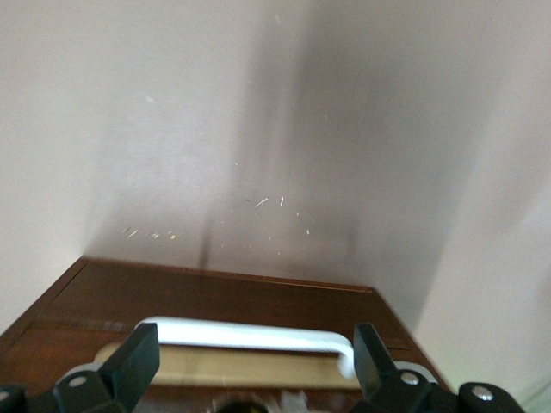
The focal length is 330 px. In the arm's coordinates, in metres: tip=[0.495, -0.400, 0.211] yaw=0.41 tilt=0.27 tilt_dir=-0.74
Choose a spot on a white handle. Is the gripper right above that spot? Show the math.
White handle: at (188, 331)
Going straight down, the gripper lands at: (246, 203)
Offset right in the picture ~ -0.048 m
Offset up in the picture ~ -0.050 m
Picture right, in the arm's axes = (cos(yaw), sin(yaw)) = (cos(0.41), sin(0.41)) = (0.917, 0.399)
Picture up, in the arm's axes = (-sin(yaw), cos(yaw)) = (-0.399, 0.917)
Move = offset right * picture right + offset up * picture up = -0.048 * (0.917, 0.399) + (-0.050) * (-0.399, 0.917) = (-0.024, -0.065) m
Target = tip + move = (0.495, -0.400) + (-0.024, -0.065) = (0.471, -0.465) m
Length of the move = sqrt((-0.024)**2 + (-0.065)**2) = 0.069 m
Lined up (within 0.02 m)? 0.069 >= 0.02, so no
